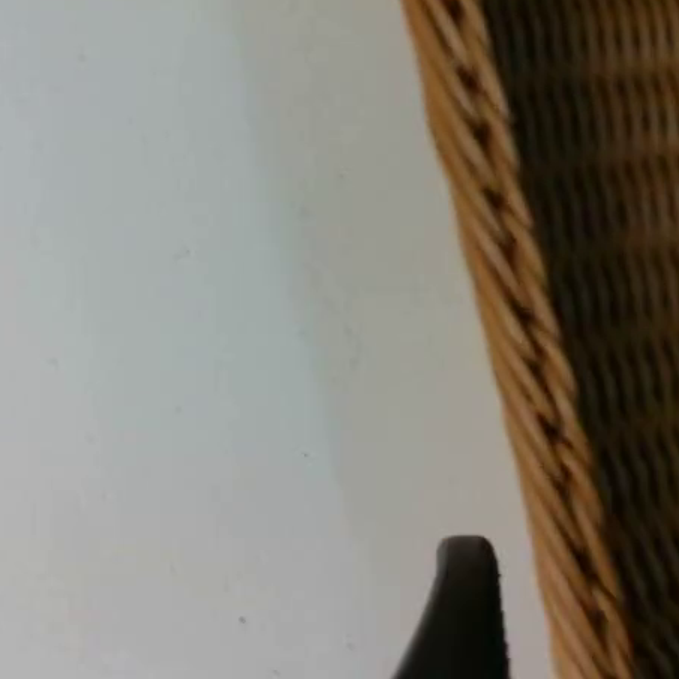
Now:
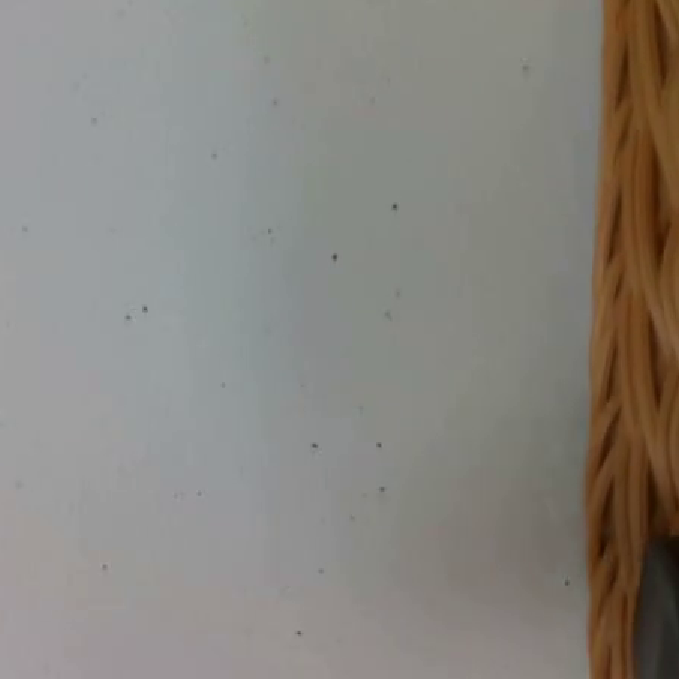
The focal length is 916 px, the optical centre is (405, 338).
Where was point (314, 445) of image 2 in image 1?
[297, 324]
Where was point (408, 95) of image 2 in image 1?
[342, 101]
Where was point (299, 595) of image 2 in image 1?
[294, 417]
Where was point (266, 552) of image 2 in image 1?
[271, 390]
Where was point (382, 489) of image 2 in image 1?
[345, 351]
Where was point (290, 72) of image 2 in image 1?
[265, 95]
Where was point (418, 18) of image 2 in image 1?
[345, 52]
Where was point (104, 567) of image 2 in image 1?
[173, 399]
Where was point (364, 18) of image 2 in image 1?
[310, 57]
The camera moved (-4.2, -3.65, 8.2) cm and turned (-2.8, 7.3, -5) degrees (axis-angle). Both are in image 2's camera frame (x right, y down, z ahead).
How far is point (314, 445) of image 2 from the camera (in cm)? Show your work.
Match in image 1: (297, 324)
Lens distortion: small
Corrected for the turn = (297, 324) rotated by (2.8, -7.3, 5) degrees = (180, 263)
Shift in y = 263 − 445 = -182 px
Pixels from centre = 263 − 338 = -75 px
Depth = (focal length × move down − pixels from centre × move ahead) ÷ shift = (916 × (-3.65) − (-75) × 8.2) ÷ (-182) = (-3343.4 − (-615)) ÷ (-182) = -2728.4 ÷ (-182) = 15.0 cm
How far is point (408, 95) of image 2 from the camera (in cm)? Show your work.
Match in image 1: (342, 101)
Lens distortion: small
Corrected for the turn = (342, 101) rotated by (2.8, -7.3, 5) degrees = (245, 38)
Shift in x = 245 − 408 = -163 px
Pixels from centre = 245 − 405 = -160 px
Depth = (focal length × move right − pixels from centre × move ahead) ÷ shift = (916 × (-4.2) − (-160) × 8.2) ÷ (-163) = (-3847.2 − (-1312)) ÷ (-163) = -2535.2 ÷ (-163) = 15.6 cm
